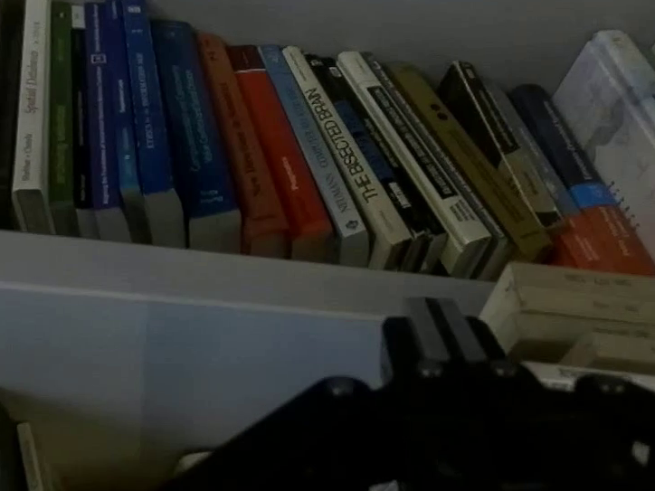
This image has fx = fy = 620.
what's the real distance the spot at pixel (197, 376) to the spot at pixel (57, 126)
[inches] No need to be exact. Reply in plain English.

The real-world distance between the spot at pixel (197, 376) and the spot at pixel (57, 126) is approximately 11 inches.

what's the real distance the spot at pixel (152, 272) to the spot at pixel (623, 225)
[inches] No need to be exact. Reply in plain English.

The real-world distance between the spot at pixel (152, 272) and the spot at pixel (623, 225) is approximately 17 inches.

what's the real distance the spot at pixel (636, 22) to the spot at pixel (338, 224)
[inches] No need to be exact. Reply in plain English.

The real-world distance between the spot at pixel (636, 22) and the spot at pixel (338, 224) is approximately 14 inches.

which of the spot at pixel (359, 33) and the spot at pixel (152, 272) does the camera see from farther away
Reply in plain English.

Looking at the spot at pixel (359, 33) and the spot at pixel (152, 272), the one further back is the spot at pixel (359, 33).

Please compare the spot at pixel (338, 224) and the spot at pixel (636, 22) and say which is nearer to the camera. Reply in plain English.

Measured from the camera, the closer of the spot at pixel (338, 224) and the spot at pixel (636, 22) is the spot at pixel (338, 224).

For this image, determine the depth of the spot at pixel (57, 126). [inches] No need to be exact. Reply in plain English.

The estimated depth of the spot at pixel (57, 126) from the camera is 17 inches.

